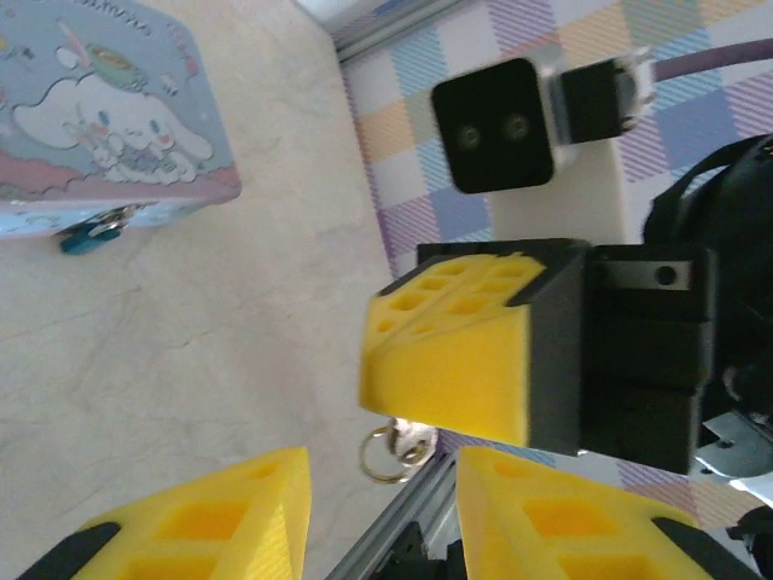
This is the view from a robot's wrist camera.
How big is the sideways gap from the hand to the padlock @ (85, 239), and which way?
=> 177mm left
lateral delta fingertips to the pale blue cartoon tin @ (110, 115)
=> 147mm left
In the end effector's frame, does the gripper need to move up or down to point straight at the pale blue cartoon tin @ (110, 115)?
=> up
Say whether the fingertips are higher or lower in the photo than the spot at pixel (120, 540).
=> higher
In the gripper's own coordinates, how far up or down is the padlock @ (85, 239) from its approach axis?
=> 23mm down
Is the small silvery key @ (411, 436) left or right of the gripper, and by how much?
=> 7mm right
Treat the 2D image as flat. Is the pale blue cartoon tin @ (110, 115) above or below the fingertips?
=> above
